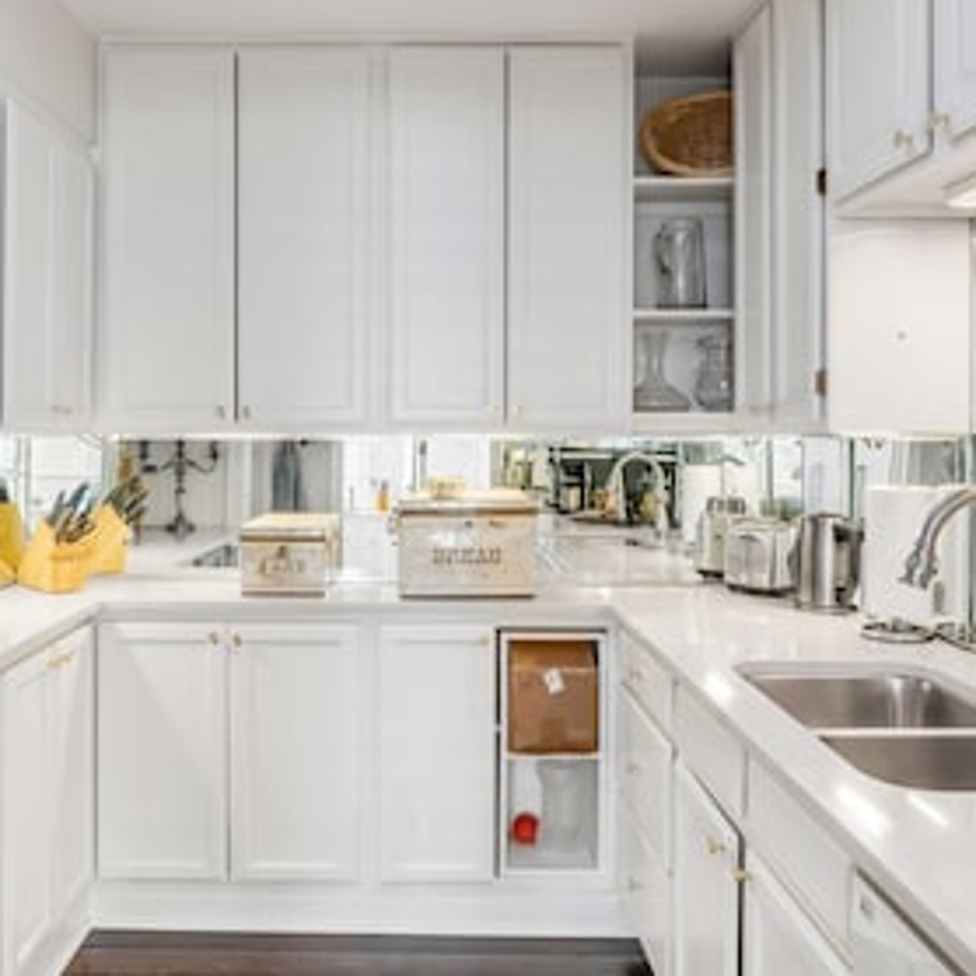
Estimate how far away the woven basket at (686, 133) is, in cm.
359.4
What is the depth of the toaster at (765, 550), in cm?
324.5
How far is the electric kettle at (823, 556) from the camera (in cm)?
297.1
